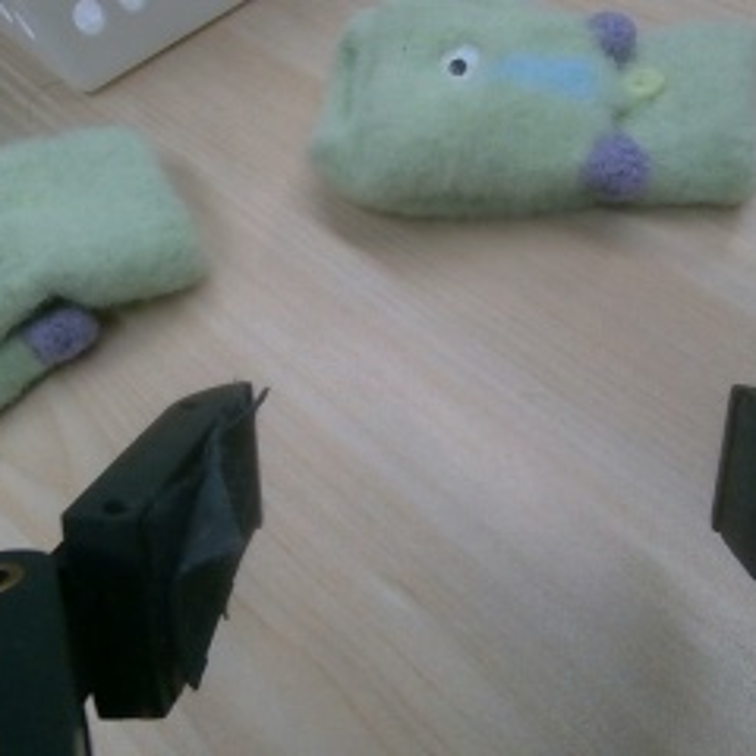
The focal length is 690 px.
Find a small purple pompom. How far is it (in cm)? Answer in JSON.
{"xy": [61, 335], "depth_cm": 15.7}
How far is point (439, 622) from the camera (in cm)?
12.7
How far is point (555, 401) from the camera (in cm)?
14.7
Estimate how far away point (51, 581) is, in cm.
6.3
